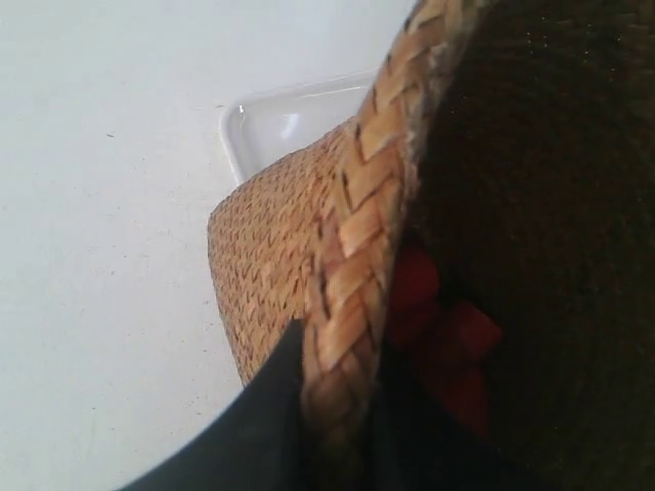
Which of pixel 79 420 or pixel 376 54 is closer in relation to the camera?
pixel 79 420

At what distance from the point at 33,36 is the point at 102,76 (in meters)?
0.06

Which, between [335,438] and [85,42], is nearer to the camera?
[335,438]

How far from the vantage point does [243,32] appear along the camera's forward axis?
1.500 ft

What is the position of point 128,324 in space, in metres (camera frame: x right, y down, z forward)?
(-0.137, 0.071, 0.352)

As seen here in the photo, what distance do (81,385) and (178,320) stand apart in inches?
2.82

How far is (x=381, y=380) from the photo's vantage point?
0.09 meters

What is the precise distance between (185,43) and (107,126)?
0.338 feet

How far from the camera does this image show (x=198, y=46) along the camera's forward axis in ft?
1.44

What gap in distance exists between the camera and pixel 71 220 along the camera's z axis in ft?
1.19

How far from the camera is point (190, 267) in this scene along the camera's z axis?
0.38 meters

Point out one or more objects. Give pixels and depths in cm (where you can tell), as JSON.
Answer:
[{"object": "tray", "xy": [267, 117], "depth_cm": 43.2}, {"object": "desk", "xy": [103, 205], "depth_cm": 37.2}, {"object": "basket", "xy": [267, 257]}]

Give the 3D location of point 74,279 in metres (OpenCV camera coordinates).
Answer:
(-0.173, 0.039, 0.351)

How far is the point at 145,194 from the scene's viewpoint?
38.3 centimetres

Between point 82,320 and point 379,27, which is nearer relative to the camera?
point 82,320

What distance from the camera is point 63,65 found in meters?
0.40

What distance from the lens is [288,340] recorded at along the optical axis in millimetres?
101

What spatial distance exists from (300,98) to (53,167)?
204mm
